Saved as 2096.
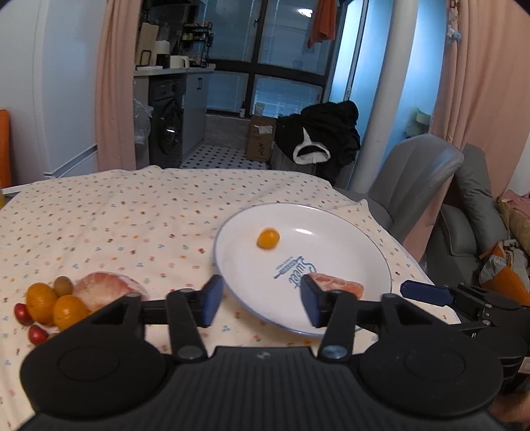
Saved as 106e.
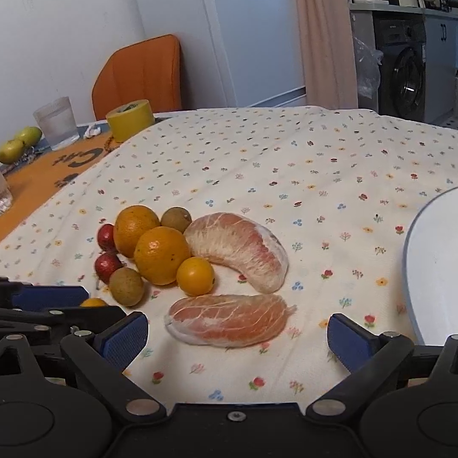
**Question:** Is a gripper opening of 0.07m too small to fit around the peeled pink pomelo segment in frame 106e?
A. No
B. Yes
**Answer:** A.

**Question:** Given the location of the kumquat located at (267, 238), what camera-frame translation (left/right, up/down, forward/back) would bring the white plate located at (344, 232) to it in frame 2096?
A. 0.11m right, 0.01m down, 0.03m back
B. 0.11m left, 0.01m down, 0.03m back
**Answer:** B.

